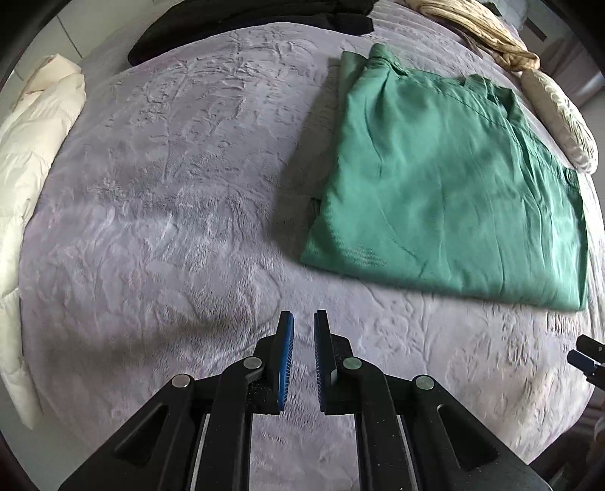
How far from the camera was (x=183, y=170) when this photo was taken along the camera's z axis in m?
0.190

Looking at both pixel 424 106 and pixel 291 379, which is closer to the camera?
pixel 291 379

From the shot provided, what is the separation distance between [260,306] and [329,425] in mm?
113

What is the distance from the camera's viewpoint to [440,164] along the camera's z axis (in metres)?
0.193

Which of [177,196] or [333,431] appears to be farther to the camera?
[177,196]

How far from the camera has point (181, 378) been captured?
63mm

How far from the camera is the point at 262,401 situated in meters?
0.062

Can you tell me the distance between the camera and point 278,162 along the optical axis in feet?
0.644

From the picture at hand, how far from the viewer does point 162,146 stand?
0.190 meters

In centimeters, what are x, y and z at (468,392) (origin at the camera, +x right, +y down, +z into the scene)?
(16.8, 13.9, 16.1)

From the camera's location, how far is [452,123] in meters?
0.205

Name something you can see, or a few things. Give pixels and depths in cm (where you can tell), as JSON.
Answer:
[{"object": "green shirt", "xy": [449, 181], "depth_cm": 19.1}, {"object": "white duvet", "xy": [30, 159]}, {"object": "bed", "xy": [170, 211], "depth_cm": 18.5}, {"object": "black garment", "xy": [249, 19]}]

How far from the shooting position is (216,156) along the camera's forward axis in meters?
0.192

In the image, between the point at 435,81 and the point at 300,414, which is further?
the point at 435,81

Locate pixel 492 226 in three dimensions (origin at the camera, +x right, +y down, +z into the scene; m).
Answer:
(0.198, -0.031, 0.182)

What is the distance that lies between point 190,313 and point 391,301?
0.160m

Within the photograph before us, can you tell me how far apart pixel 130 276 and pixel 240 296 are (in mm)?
101

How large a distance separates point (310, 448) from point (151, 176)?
290 mm
